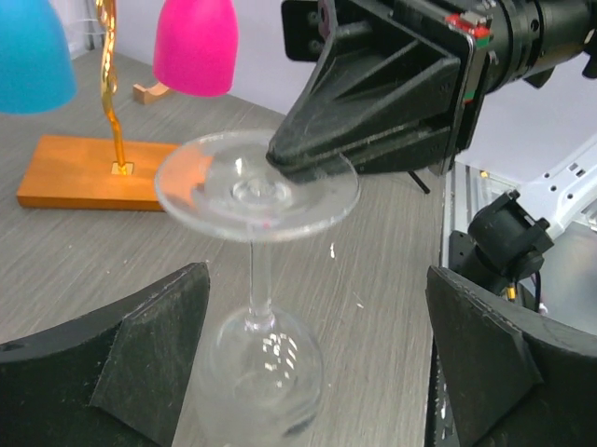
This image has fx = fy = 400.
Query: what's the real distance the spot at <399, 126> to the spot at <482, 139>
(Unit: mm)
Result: Somewhere around 656 mm.
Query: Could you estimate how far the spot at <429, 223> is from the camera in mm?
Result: Its depth is about 629 mm.
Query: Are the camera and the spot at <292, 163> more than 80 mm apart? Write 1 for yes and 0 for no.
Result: 1
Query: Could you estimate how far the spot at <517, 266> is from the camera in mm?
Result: Roughly 448 mm from the viewpoint.
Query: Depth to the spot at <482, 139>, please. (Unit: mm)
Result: 727 mm or so.
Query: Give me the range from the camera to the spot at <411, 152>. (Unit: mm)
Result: I'd say 172 mm.
